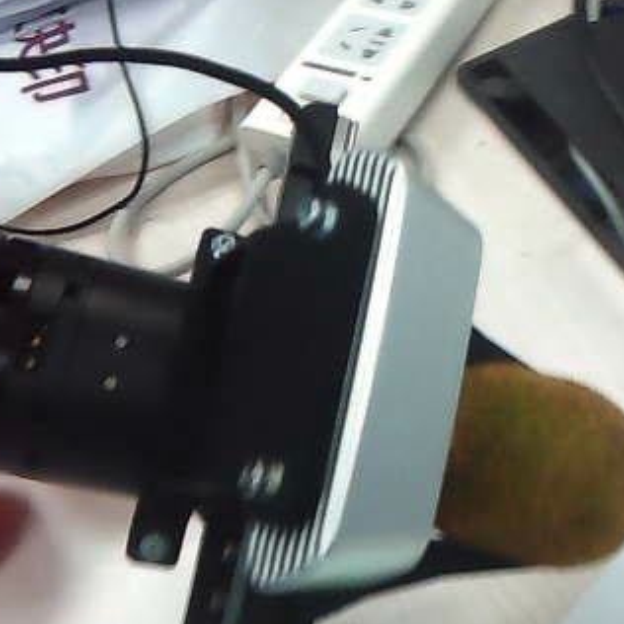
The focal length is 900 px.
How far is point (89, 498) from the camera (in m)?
0.374
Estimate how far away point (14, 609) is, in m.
0.353
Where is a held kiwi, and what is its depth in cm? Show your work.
Position in the image: (542, 465)
Edges: (532, 563), (569, 379)
Size in pixels = √((569 - 532)² + (563 - 379)²) = 188 px
True size ≈ 4.8 cm
Distance = focal length × true size / size in pixels = 900 × 4.8 / 188 = 23.0 cm
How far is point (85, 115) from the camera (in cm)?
45.5
